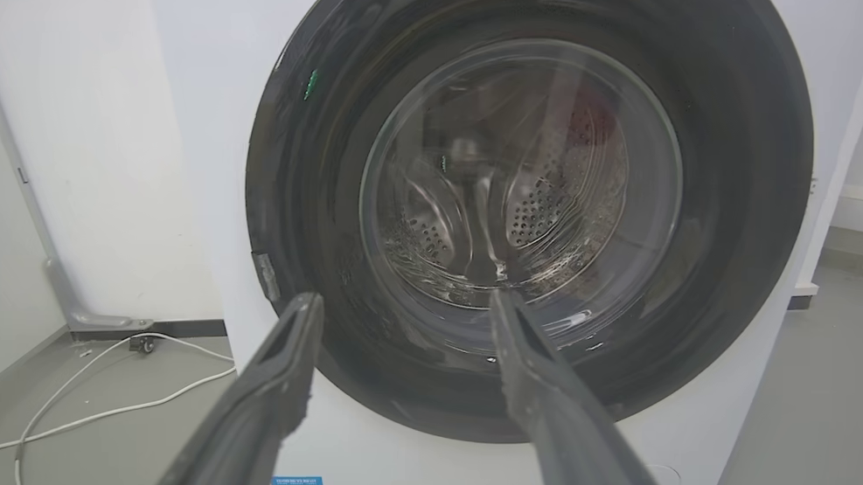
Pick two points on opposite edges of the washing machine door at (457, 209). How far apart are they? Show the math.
Real size ≈ 48.5 cm
Opposite edges: (247, 209), (803, 209)
Apparent size = 803 − 247 = 556 px
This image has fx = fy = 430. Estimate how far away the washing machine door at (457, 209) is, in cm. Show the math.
Distance from the camera = focal length × real size ÷ apparent size = 430 × 48.5 ÷ 556 = 37.5 cm
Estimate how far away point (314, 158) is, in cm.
36.1
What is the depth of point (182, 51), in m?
0.346
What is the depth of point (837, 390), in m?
0.842
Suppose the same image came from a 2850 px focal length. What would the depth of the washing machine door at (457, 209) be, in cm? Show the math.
Distance from the camera = focal length × real size ÷ apparent size = 2850 × 48.5 ÷ 556 = 248.6 cm
